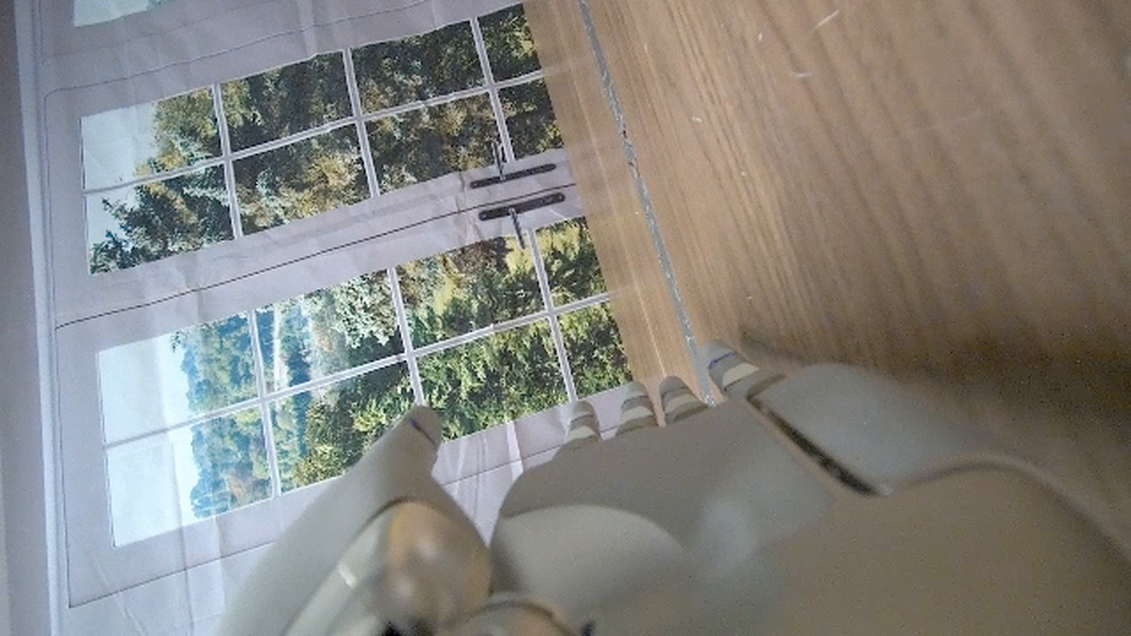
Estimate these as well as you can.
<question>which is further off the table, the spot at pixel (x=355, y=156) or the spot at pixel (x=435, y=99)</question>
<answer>spot at pixel (x=355, y=156)</answer>
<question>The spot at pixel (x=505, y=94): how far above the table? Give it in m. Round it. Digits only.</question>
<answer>0.06</answer>
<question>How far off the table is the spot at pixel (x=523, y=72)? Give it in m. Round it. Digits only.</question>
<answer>0.03</answer>
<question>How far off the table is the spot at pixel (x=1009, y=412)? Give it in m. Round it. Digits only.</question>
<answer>0.00</answer>
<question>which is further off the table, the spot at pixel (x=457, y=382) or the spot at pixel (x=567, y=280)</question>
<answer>spot at pixel (x=457, y=382)</answer>
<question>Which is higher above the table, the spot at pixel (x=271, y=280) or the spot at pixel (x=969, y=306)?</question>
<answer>spot at pixel (x=271, y=280)</answer>
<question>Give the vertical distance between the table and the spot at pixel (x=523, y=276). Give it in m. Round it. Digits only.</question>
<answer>0.11</answer>
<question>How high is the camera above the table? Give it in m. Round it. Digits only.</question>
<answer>0.10</answer>
